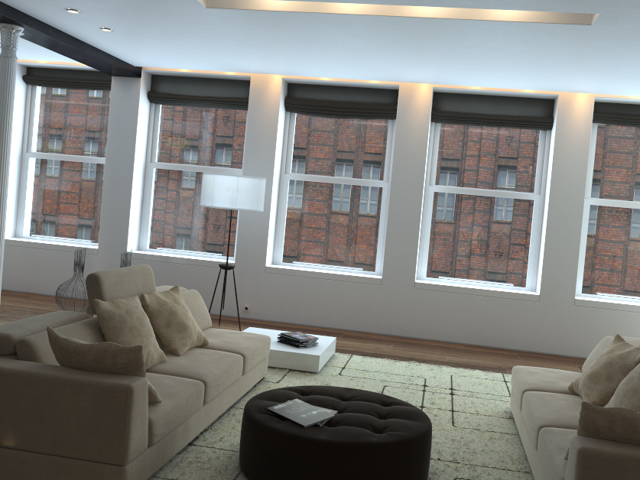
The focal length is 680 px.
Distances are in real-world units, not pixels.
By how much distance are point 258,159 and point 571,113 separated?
3747 mm

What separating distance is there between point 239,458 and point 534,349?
5.06 m

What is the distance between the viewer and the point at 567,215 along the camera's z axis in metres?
7.73

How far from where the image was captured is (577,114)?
767 centimetres

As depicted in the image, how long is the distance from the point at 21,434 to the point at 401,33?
4164 mm

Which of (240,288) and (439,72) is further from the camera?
(240,288)

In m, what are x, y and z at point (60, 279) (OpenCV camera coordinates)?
(-3.37, 0.51, 8.92)

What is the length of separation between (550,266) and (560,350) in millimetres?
979

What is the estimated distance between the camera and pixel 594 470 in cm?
277

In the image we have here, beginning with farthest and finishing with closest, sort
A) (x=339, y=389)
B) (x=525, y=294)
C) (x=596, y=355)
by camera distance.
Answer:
(x=525, y=294) > (x=596, y=355) > (x=339, y=389)

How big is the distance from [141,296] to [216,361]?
676mm

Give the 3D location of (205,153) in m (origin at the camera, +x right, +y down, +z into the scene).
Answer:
(-1.50, -1.14, 8.89)

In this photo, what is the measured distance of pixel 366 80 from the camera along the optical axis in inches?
319

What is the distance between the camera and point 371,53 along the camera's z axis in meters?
6.54

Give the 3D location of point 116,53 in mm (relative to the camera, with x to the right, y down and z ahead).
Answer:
(-2301, -2118, 7694)

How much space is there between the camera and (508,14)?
5045 millimetres

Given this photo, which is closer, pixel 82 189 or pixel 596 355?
pixel 596 355

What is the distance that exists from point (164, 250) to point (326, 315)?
2.37m

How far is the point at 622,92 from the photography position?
7.24 m

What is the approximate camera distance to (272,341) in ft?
20.8

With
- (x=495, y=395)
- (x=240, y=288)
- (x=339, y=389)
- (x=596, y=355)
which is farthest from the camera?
(x=240, y=288)

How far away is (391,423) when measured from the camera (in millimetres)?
3619

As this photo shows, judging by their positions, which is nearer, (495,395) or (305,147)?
(495,395)
